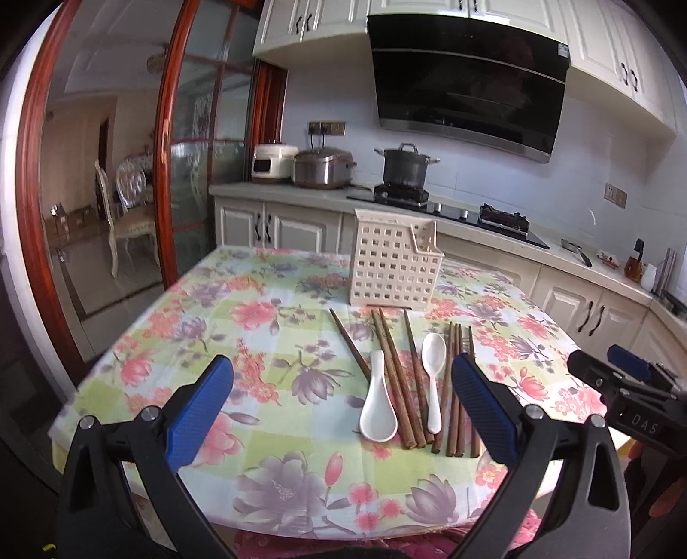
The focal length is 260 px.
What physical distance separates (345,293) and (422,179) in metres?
0.80

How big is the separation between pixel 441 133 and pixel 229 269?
3.828ft

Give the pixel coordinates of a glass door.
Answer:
(198, 171)

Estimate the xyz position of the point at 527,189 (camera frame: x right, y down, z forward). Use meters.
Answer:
(0.958, -0.482, 1.061)

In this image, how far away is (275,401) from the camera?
250 millimetres

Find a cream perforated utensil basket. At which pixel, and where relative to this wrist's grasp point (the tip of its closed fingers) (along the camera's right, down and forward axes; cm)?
(394, 270), offset (8.3, -5.4, 28.4)

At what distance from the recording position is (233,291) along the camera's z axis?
0.44 metres

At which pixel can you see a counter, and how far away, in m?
(469, 231), 0.764 m

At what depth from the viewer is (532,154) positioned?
3.013 ft

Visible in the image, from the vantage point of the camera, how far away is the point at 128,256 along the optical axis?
229.7 cm

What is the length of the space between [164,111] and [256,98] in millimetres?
693

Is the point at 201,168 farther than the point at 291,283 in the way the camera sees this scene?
Yes

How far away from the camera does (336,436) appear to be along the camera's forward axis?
22.1 centimetres

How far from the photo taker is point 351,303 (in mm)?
443

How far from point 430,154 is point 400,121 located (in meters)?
0.24

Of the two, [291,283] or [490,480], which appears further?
[291,283]

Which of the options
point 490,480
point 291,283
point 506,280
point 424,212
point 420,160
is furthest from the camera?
point 420,160

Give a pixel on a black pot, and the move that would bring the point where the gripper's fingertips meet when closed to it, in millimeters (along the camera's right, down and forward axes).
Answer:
(406,165), offset (263, -517, 861)

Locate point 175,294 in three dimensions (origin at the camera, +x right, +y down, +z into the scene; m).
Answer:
(-0.299, 0.020, 0.410)

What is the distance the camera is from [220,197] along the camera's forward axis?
4.001 feet

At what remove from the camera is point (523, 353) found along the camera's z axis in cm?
35.2
